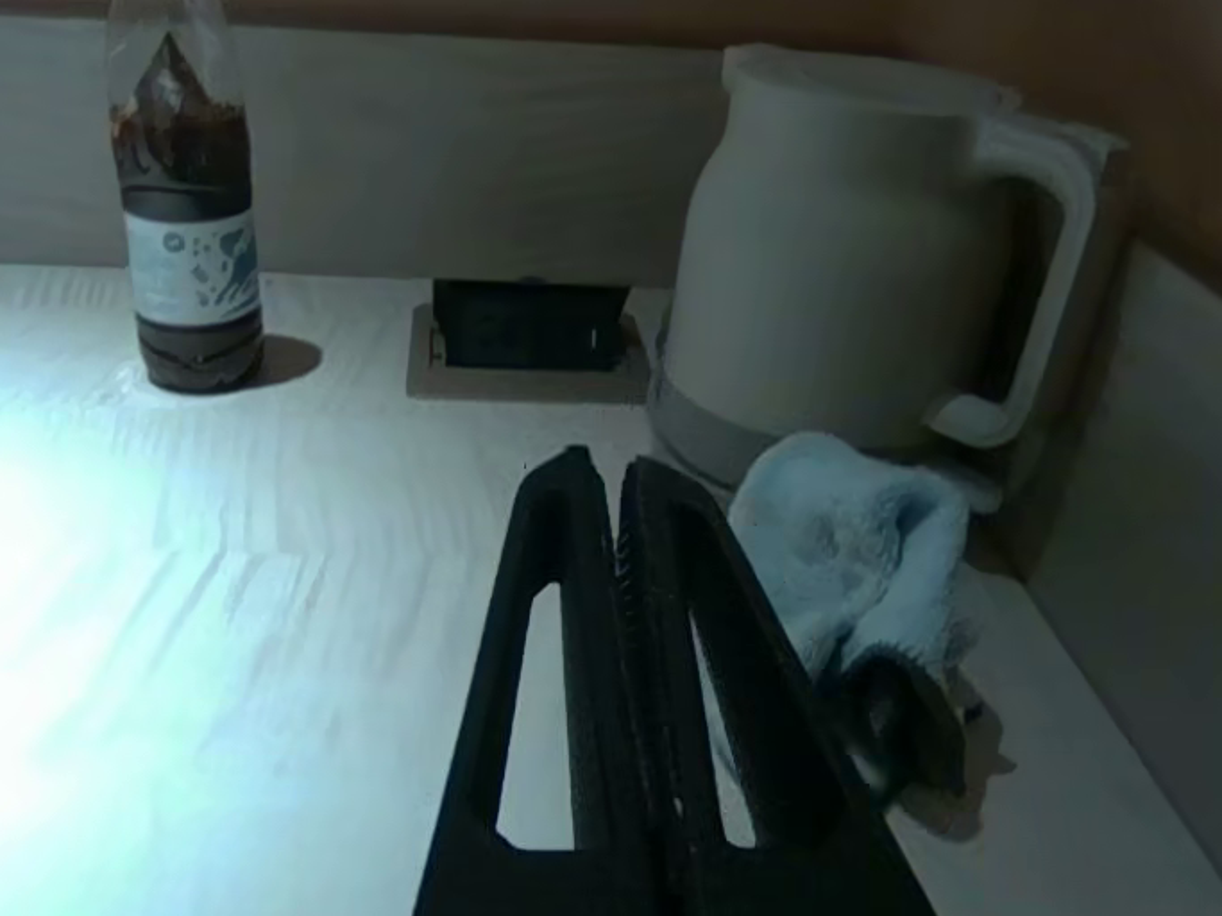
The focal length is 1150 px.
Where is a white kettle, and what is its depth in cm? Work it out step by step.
Position in the image: (848, 220)
Edge pixels: (685, 241), (1078, 334)
Apparent size = sqrt((1078 - 685)**2 + (334 - 241)**2) = 404 px
True size ~ 16.9 cm
Depth = focal length * true size / apparent size = 1150 * 16.9 / 404 = 48.1 cm
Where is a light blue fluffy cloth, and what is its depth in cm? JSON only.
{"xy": [848, 519], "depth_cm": 38.8}
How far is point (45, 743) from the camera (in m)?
0.386
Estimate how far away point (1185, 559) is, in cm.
38.5
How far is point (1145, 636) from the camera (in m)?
0.407
